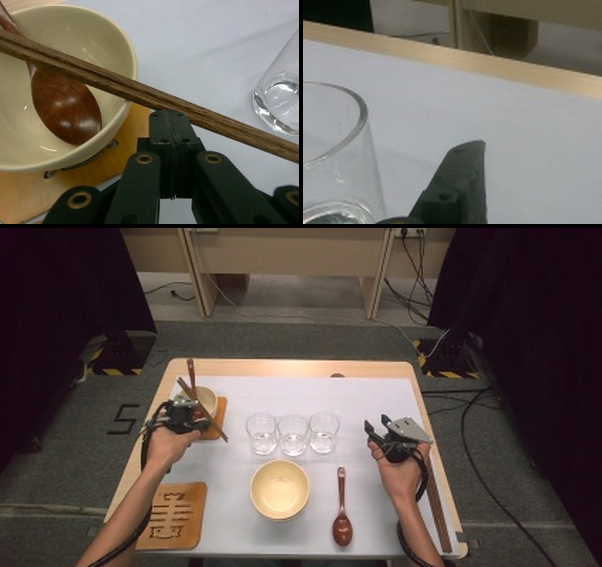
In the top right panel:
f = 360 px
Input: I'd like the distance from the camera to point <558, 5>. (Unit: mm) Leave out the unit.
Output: 1517
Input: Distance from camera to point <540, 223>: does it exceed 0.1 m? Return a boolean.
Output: True
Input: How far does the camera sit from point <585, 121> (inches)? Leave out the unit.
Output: 11.5
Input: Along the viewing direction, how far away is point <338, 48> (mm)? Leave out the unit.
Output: 456
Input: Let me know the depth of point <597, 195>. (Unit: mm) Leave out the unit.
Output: 218
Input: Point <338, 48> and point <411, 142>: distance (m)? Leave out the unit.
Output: 0.222
